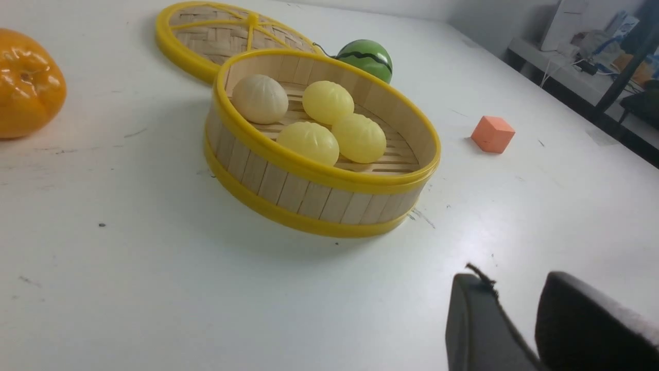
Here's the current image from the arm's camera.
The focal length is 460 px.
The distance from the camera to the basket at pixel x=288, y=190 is 375 mm.
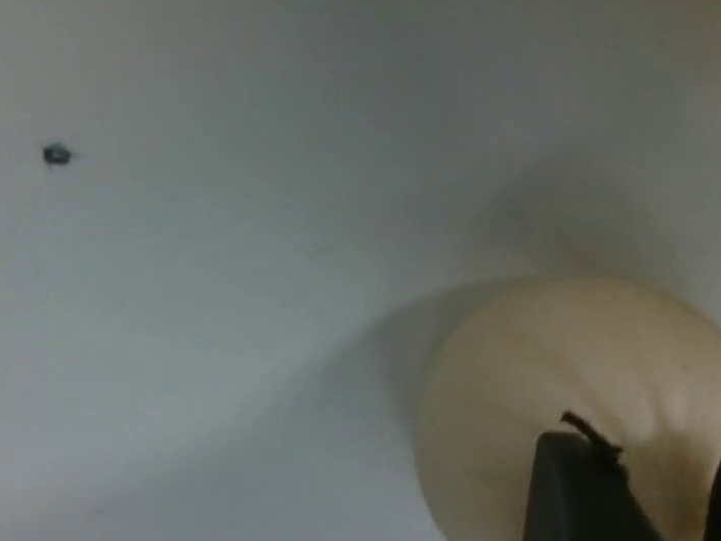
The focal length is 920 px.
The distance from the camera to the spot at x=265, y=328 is 151 mm.
